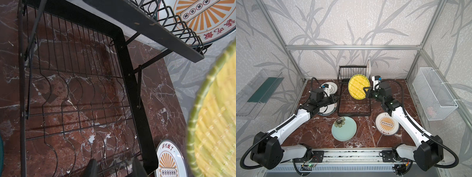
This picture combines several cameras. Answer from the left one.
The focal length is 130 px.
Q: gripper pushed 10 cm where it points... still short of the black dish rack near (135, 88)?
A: yes
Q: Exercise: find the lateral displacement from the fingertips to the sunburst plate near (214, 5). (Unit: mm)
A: From here, 184 mm to the right.
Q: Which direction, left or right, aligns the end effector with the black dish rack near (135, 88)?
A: Easy: right.
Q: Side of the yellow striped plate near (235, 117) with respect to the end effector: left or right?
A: Easy: right.
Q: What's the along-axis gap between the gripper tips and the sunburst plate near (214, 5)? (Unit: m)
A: It's 0.226 m.
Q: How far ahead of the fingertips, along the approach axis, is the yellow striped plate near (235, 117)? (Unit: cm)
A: Roughly 5.3 cm.
